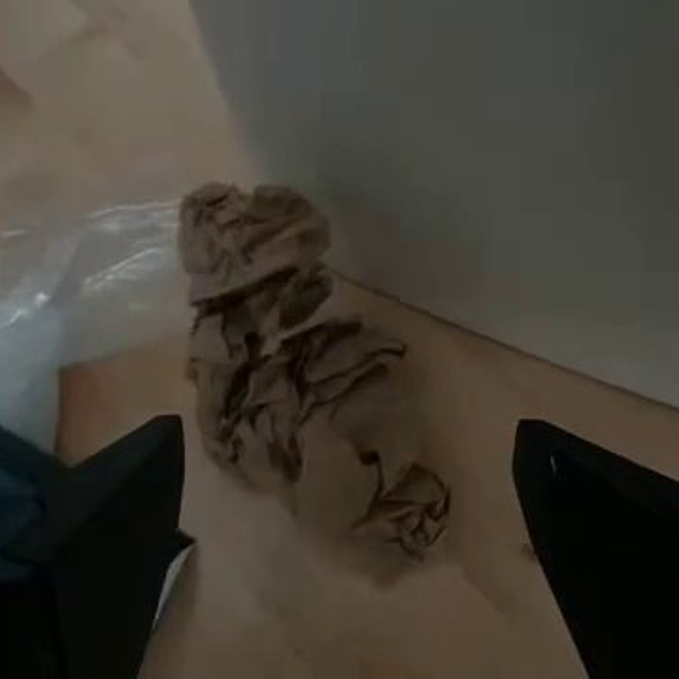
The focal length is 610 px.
> how far do the fingers have to go forward to get to the crumpled brown paper ball located at (289,359)
Report lengths in inches. Reply in plain English.
Only counting the approach direction, the crumpled brown paper ball located at (289,359) is forward of the fingertip plane by 1.6 inches.
> quick check: the crumpled brown paper ball located at (289,359) left or right of the tool tip
Reply in plain English.
In the photo, the crumpled brown paper ball located at (289,359) is found to the left of the gripper.
